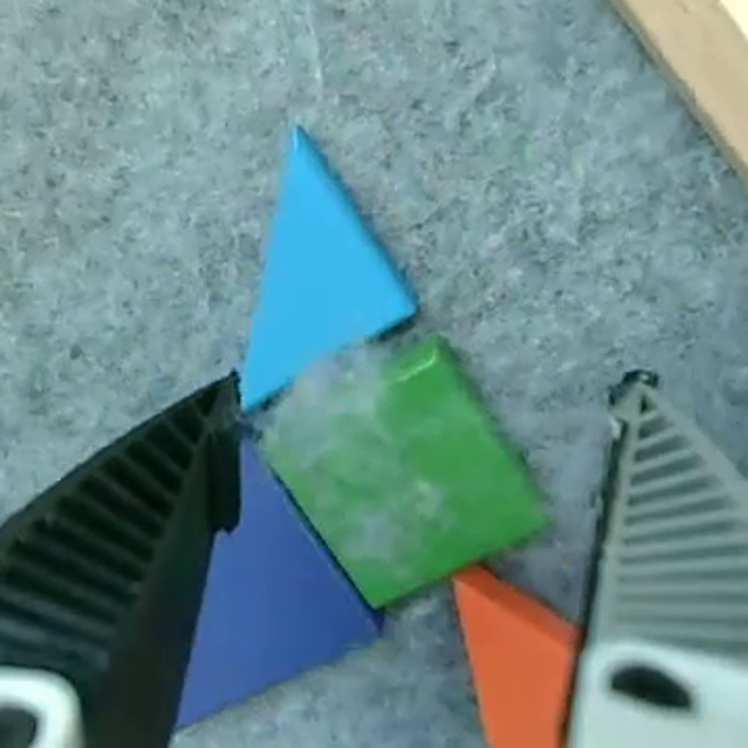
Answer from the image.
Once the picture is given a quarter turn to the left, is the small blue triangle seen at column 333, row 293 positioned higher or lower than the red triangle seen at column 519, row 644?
lower

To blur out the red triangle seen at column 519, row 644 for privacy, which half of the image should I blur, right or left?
right

